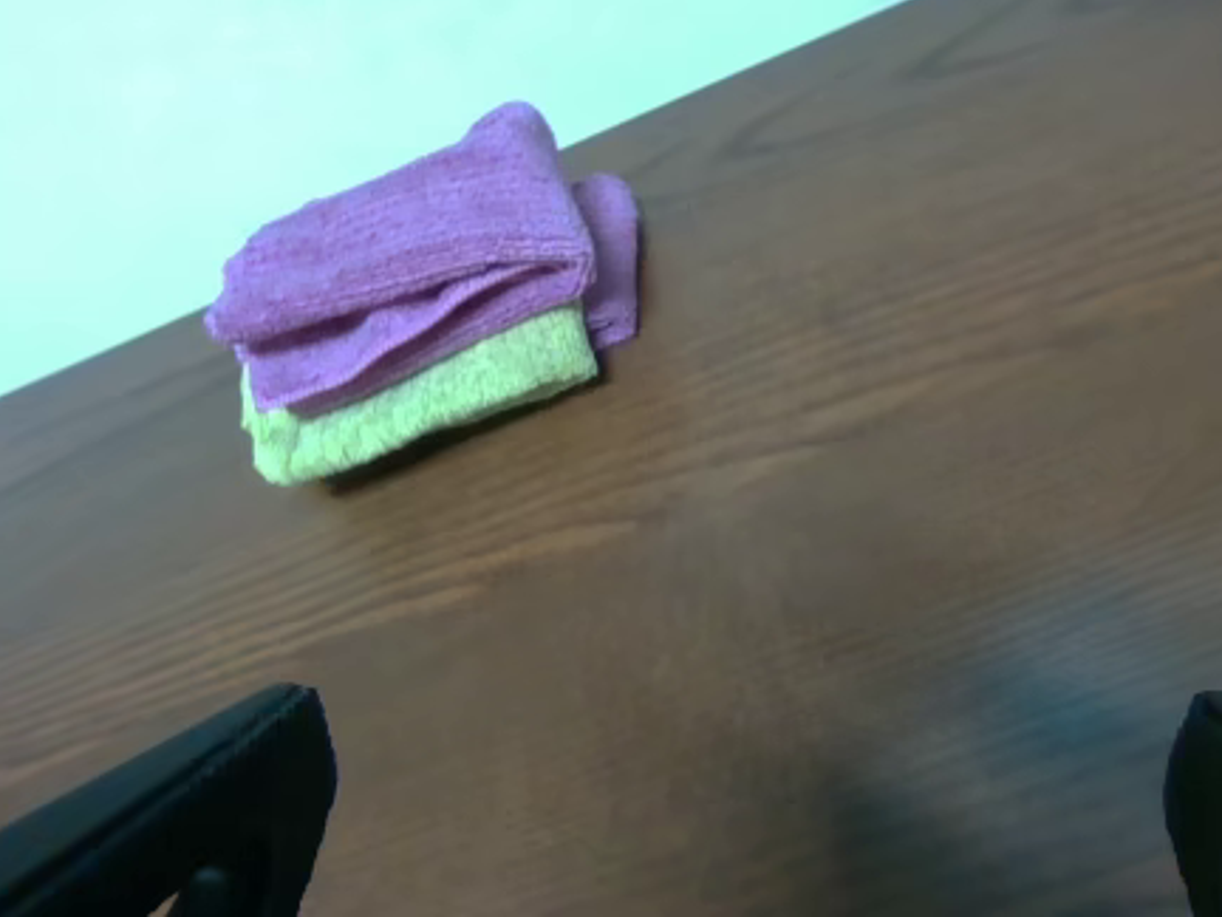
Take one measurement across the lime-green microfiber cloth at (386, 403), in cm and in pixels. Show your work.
Physical size ≈ 14.1 cm
Edges: (251, 431), (595, 361)
Size in the image = √((595 - 251)² + (431 - 361)²) = 351 px
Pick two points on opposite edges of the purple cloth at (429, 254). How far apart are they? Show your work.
Physical size ≈ 19.1 cm
Edges: (215, 304), (634, 207)
Size in the image = √((634 - 215)² + (304 - 207)²) = 430 px
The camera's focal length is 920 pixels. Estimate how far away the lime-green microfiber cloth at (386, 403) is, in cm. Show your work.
Depth = focal length × physical size / size in the image = 920 × 14.1 / 351 = 37.0 cm
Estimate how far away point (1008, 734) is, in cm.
23.3
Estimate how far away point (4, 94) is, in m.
0.525
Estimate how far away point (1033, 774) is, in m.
0.224
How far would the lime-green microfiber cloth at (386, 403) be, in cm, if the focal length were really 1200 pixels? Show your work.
Depth = focal length × physical size / size in the image = 1200 × 14.1 / 351 = 48.2 cm
